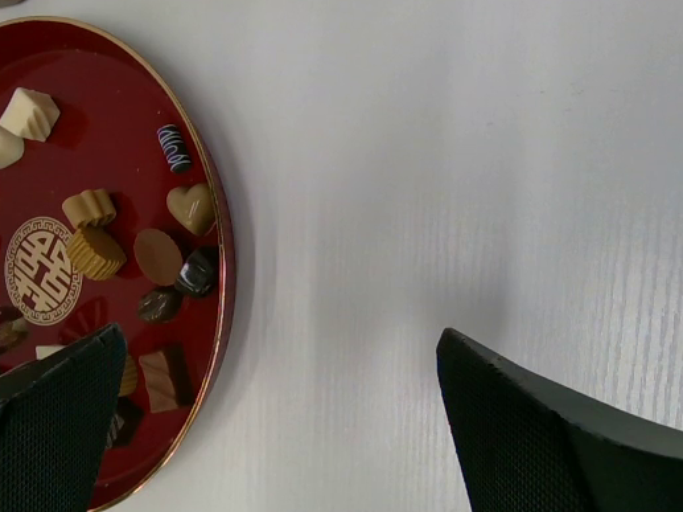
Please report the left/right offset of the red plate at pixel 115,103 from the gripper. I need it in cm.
left 10.1 centimeters
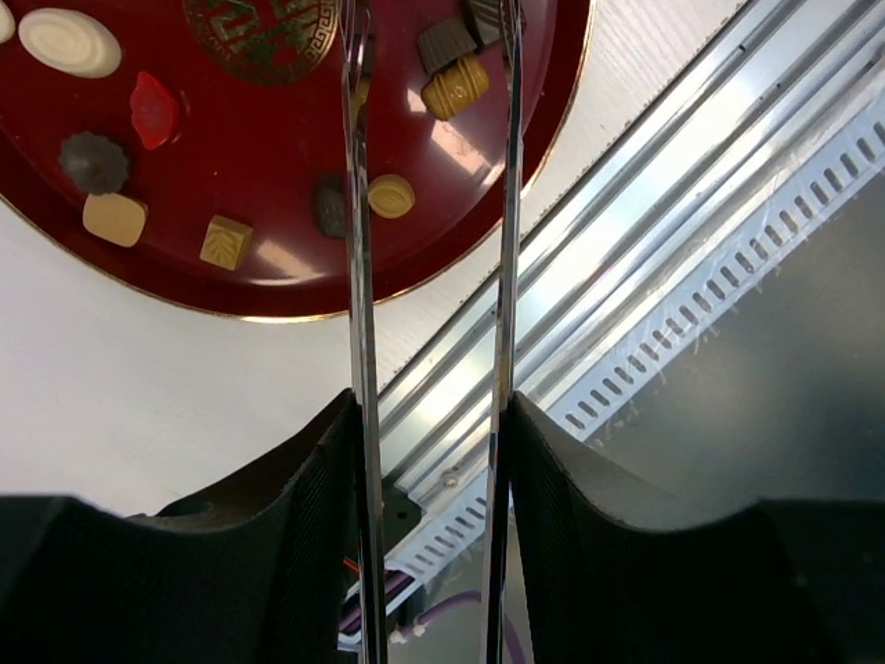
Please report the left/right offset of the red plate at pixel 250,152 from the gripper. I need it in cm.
left 9.3 centimeters
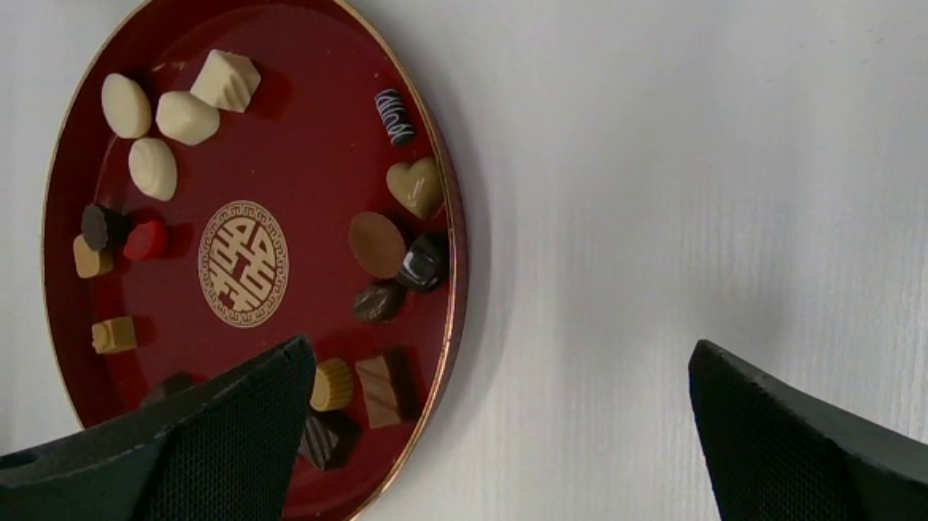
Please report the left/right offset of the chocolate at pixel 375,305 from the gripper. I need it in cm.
left 6.0 centimeters
